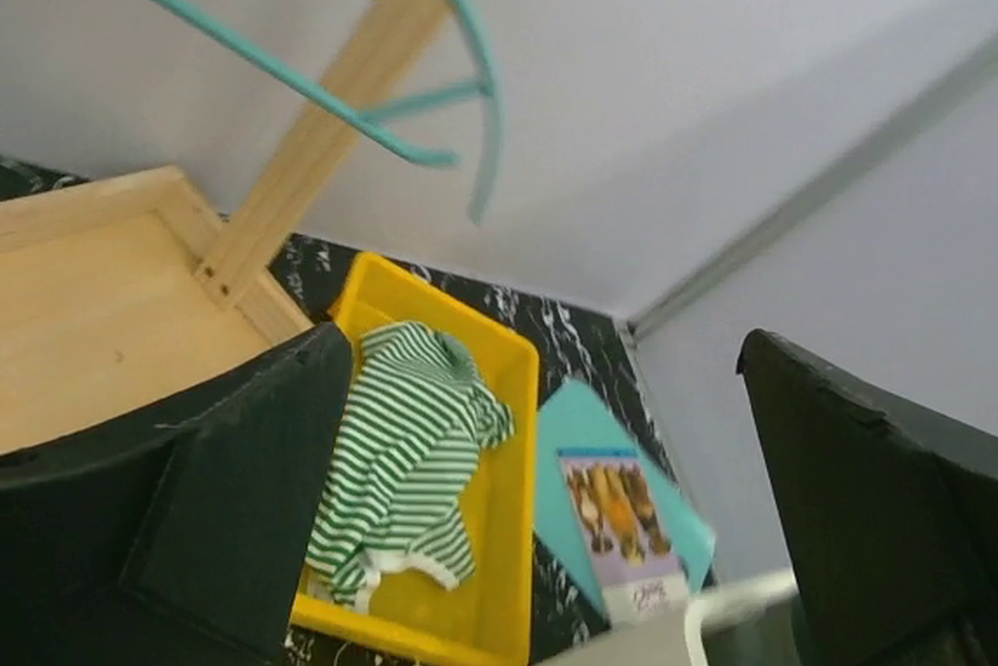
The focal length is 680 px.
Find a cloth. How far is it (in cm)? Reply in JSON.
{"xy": [423, 412], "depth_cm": 60.2}
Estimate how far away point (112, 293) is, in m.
0.577
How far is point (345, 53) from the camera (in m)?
0.497
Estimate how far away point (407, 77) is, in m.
0.653
